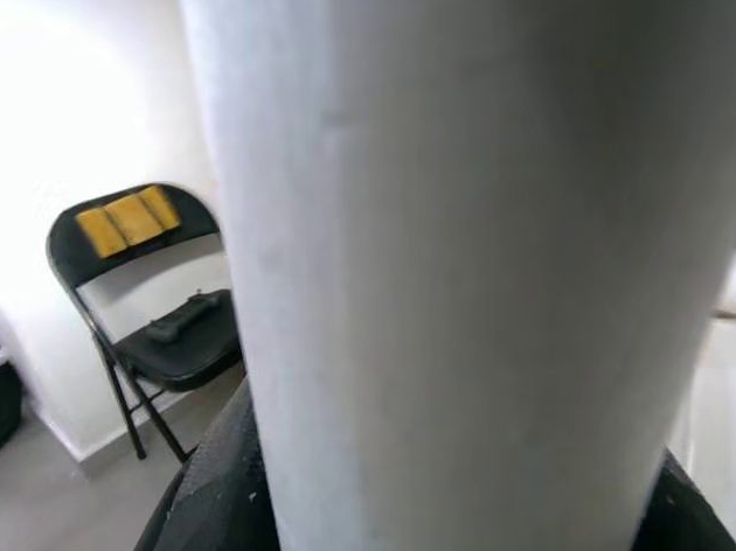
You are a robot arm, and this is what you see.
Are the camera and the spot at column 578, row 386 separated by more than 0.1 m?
No
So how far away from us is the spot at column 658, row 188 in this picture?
Around 0.048 m
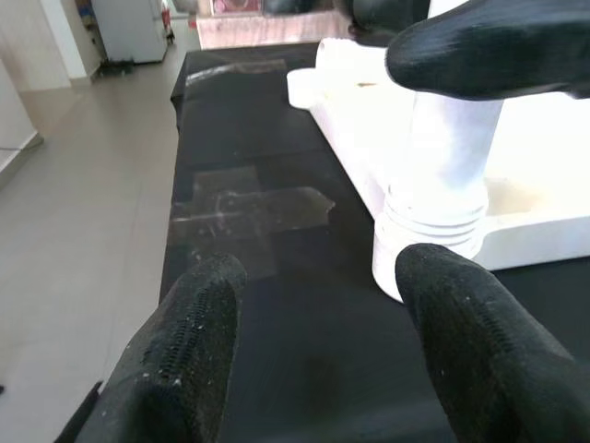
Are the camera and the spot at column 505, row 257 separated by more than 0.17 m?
Yes
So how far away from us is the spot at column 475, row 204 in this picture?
Around 0.182 m
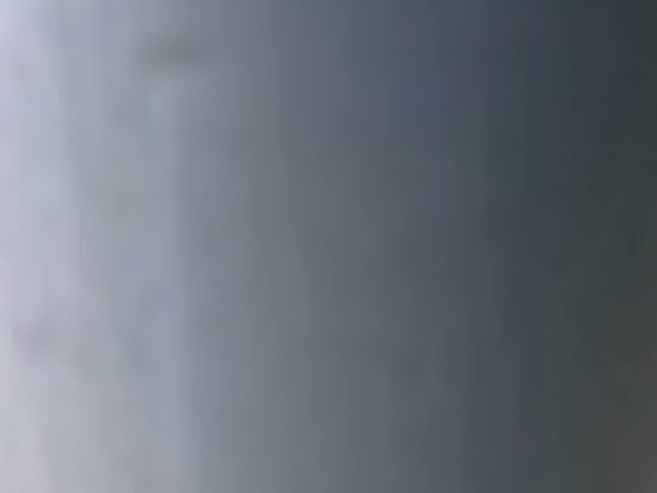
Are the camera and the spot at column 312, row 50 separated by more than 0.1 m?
No
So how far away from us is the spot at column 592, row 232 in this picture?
Around 0.045 m
